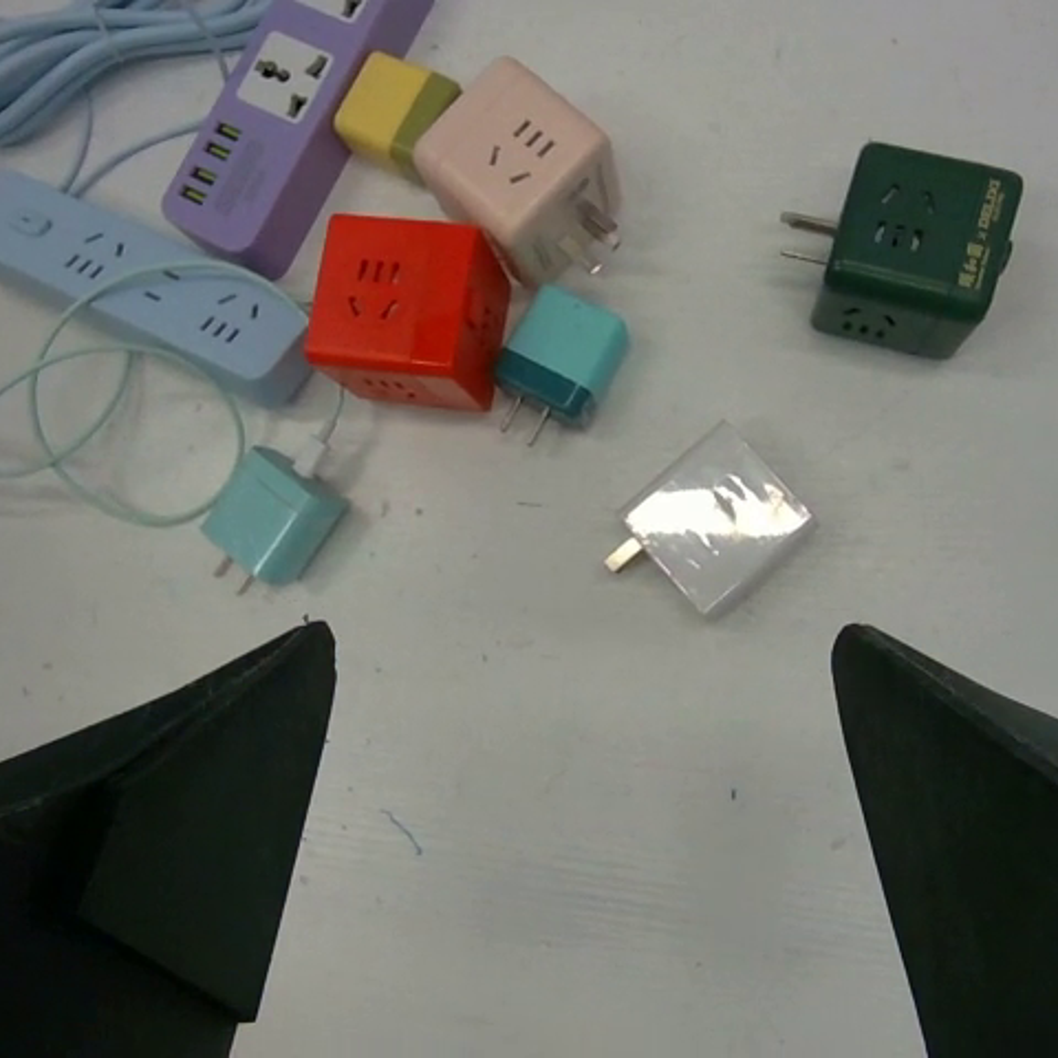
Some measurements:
Q: Which way, left or right in the image, would the teal plug located at [565, 351] be shoved if the dark green cube socket located at [918, 258] were pushed straight into it?
A: left
Q: To slide the dark green cube socket located at [918, 258] away from the teal plug located at [565, 351], which way should I push it, left or right, from the camera's view?
A: right
